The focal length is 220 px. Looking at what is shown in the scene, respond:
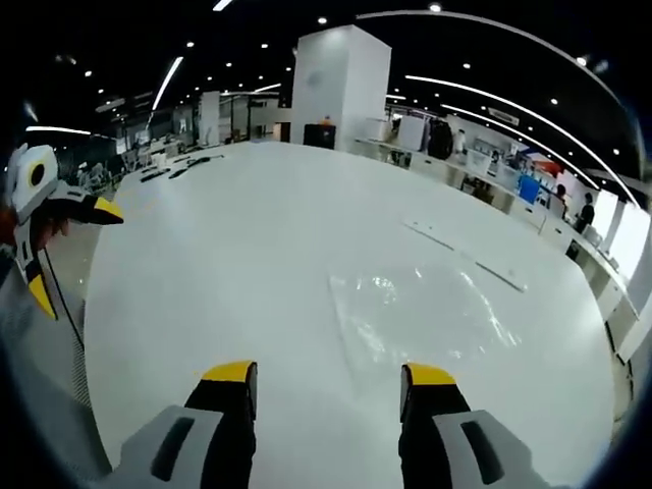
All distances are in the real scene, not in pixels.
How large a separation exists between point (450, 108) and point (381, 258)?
559.2 centimetres

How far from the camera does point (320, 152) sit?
1.078 meters

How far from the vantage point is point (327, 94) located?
184.7 cm

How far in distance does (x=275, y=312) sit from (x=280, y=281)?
0.158ft

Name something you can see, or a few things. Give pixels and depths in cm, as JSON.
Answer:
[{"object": "white counter", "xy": [235, 254], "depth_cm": 29.4}, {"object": "bag", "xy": [423, 310], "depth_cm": 24.1}]

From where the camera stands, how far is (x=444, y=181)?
1.740m

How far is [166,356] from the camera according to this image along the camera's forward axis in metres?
0.154

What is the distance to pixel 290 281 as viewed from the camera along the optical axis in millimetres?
262

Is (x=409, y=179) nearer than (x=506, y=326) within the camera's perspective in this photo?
No

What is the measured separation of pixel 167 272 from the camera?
0.805ft

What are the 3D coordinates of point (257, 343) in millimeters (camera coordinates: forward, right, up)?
(188, -66, -78)

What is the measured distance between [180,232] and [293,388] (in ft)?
1.102

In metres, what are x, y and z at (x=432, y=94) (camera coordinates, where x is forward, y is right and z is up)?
(3.427, 2.460, 3.903)

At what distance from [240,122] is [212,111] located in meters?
0.930

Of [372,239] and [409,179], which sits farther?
[409,179]

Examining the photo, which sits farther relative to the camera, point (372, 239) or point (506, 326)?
point (372, 239)

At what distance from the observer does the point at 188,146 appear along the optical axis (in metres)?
4.316

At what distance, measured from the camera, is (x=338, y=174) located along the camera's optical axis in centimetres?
68.8
